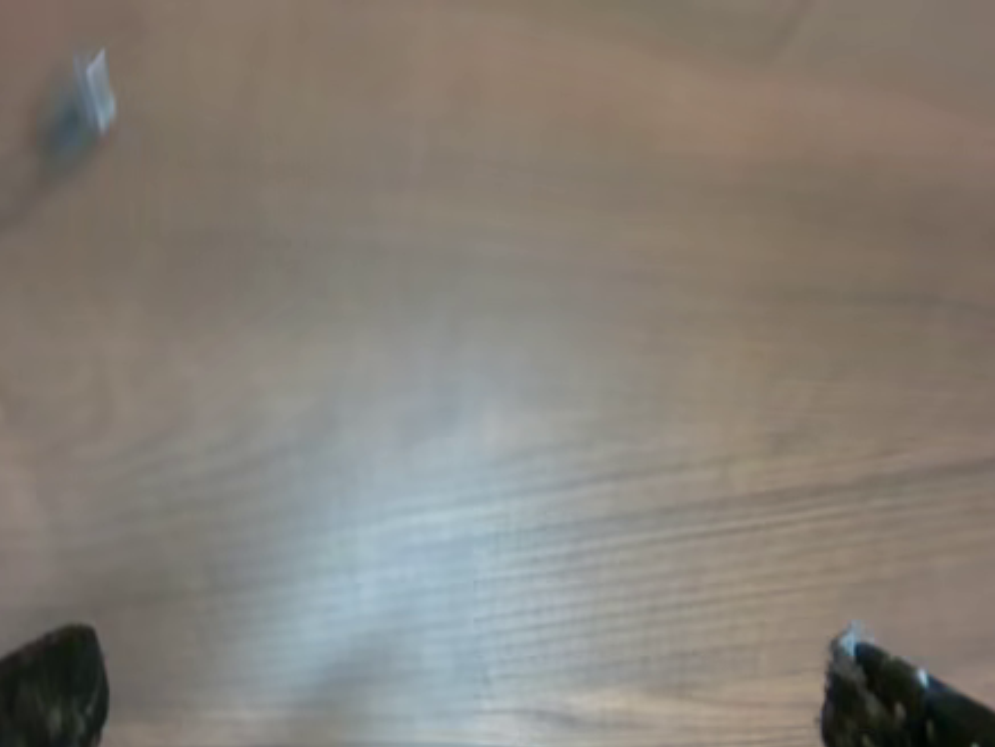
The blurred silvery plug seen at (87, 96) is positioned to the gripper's left.
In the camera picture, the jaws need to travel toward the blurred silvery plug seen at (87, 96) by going up.
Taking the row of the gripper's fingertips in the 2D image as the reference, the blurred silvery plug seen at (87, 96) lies above it.
